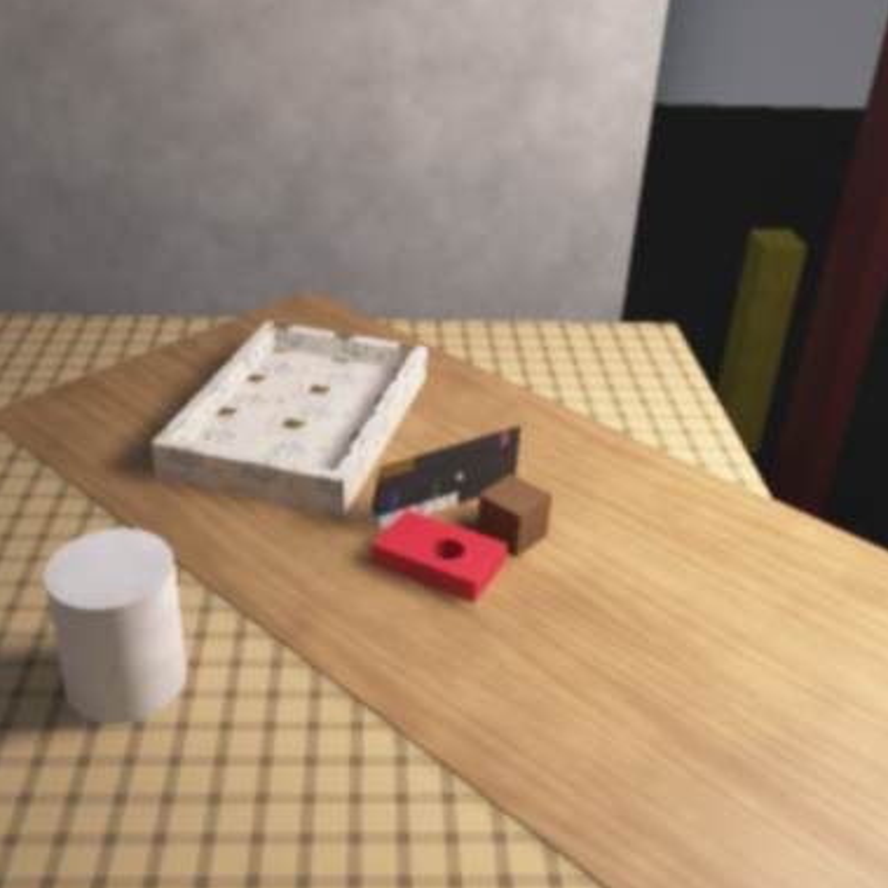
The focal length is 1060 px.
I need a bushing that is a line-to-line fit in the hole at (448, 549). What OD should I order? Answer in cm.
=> 2
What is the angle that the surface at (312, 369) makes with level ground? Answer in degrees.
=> 0
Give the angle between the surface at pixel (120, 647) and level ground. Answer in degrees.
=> 90
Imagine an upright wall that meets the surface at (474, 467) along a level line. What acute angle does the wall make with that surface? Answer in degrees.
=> 0
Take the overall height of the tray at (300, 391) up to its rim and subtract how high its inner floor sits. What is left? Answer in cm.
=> 2
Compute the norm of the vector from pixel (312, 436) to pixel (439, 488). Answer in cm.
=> 12
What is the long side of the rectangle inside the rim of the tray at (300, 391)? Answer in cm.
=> 18
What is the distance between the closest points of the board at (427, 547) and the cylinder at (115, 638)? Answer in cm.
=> 13
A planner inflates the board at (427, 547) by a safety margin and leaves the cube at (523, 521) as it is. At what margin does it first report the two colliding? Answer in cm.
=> 1
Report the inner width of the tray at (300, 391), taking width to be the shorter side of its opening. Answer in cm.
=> 12
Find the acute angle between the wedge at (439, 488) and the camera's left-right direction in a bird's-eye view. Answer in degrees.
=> 32
